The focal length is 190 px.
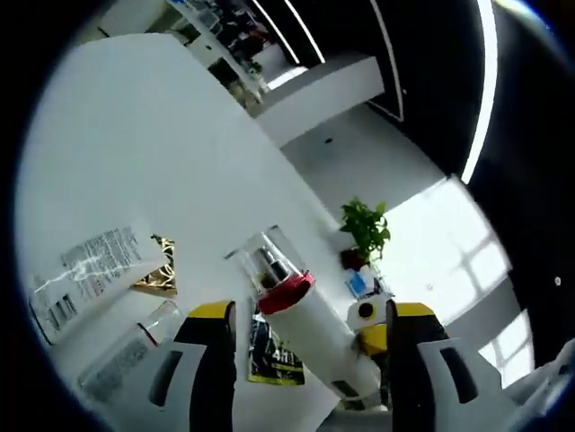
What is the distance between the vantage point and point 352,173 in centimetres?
281.5

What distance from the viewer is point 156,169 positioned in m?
0.188

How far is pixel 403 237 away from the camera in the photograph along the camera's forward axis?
2272 millimetres

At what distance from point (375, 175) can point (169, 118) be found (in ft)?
9.126

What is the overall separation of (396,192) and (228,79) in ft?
10.020

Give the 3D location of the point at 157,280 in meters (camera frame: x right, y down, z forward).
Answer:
(-0.141, 0.055, 0.133)

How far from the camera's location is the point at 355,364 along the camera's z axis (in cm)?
10.3

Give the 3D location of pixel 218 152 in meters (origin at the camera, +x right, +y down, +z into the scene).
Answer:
(-0.199, -0.157, 0.378)

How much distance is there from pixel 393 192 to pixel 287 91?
2.088 meters

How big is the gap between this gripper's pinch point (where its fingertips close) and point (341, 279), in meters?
0.778

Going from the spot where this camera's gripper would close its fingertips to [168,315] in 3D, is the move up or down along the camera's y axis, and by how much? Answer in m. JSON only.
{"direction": "down", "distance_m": 0.035}

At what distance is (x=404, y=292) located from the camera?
80.16 inches

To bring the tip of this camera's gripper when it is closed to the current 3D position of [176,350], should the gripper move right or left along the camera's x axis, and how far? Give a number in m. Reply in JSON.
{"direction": "left", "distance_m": 0.053}

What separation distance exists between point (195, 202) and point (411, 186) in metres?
2.772

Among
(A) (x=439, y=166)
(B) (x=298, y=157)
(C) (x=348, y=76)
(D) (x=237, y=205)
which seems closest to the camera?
(D) (x=237, y=205)

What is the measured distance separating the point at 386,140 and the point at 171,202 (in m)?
3.283

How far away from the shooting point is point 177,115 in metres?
0.272

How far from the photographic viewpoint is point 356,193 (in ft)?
8.834

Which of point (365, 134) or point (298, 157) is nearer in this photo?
point (365, 134)

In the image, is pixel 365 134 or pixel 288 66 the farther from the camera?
pixel 288 66

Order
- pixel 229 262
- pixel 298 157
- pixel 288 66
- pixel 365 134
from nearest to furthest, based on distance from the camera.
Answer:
pixel 229 262 → pixel 365 134 → pixel 298 157 → pixel 288 66

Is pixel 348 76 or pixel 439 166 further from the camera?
pixel 439 166

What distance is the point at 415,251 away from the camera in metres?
2.149

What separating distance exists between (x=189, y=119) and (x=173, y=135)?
0.329 ft

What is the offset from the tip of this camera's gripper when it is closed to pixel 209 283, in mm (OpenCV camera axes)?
(-113, 22, 73)

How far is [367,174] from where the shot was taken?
2.717 metres

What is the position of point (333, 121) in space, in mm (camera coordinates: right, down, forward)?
(523, -1937, 3318)
